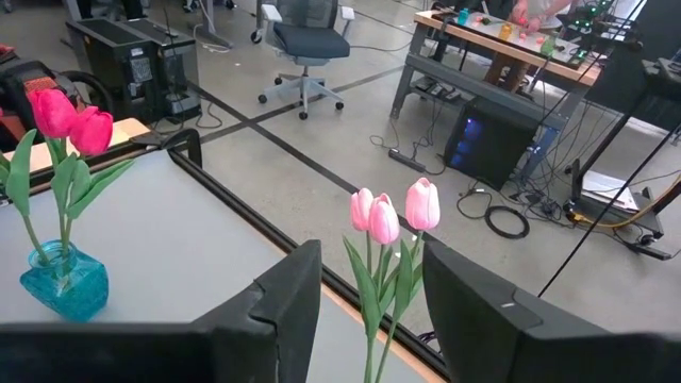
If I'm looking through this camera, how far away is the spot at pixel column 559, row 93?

About 7.7 feet from the camera.

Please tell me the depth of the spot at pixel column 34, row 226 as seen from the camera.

The camera is 1.9 feet from the spot at pixel column 34, row 226.

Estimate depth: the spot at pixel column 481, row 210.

Estimated at 7.5 feet.

